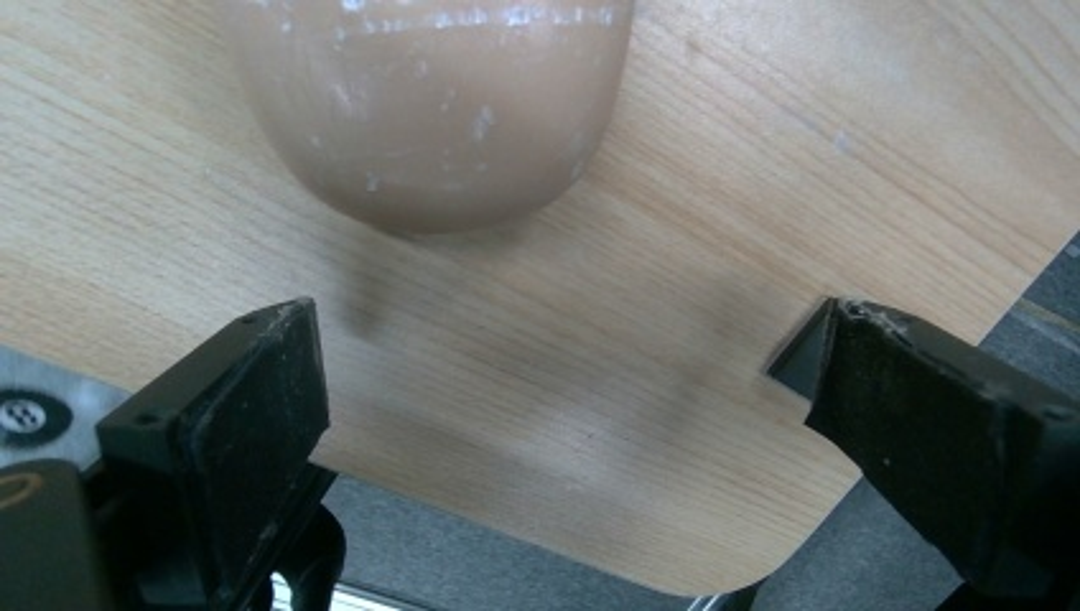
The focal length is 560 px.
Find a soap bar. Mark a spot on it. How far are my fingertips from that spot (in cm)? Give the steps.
Where the fingertips would meet: at (582, 337), depth ≈ 11.2 cm
Soap bar: at (434, 105), depth ≈ 7.1 cm
Ahead = object depth − fingertip depth = 7.1 − 11.2 = -4.1 cm
Right of the fingertips ≈ -2.2 cm
Down from the fingertips ≈ -3.2 cm
Straight-line distance = √(ahead² + right² + down²) = √((-4.1)² + (-2.2)² + (-3.2)²) = 5.6 cm
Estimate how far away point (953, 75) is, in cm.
9.9
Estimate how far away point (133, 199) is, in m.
0.099
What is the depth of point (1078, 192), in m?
0.108
